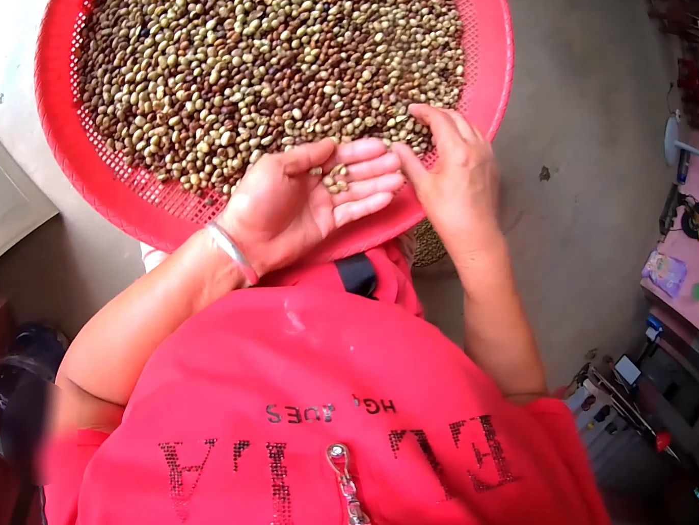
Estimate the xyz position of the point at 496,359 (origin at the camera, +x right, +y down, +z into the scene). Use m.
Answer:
(0.146, 0.094, 0.274)

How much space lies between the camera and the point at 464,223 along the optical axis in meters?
0.253

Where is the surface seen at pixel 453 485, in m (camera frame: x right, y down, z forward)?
(0.055, 0.115, 0.126)

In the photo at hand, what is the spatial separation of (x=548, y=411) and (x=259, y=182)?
0.945 feet

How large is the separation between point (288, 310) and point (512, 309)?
0.675 ft

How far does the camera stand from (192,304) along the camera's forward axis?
0.220 meters

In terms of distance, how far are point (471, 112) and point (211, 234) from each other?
0.305 m

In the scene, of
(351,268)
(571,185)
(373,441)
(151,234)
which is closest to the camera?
(373,441)

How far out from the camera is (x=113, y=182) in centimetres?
22.3

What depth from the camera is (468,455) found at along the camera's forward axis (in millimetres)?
140

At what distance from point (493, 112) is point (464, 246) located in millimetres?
168

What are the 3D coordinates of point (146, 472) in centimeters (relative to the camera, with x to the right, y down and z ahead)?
(-9.8, 10.0, 10.1)

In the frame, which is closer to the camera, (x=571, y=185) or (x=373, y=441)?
(x=373, y=441)

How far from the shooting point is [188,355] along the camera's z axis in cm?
16.3

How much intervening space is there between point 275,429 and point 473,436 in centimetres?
11.0

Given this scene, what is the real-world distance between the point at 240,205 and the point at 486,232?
202mm

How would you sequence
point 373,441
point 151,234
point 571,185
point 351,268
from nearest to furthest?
1. point 373,441
2. point 151,234
3. point 351,268
4. point 571,185

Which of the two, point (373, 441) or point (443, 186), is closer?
point (373, 441)

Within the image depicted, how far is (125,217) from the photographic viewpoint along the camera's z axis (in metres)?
0.220

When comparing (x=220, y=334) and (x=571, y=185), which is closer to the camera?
(x=220, y=334)

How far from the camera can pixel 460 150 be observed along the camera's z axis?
0.239 meters

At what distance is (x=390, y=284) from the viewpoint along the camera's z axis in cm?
31.0

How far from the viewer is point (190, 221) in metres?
0.279
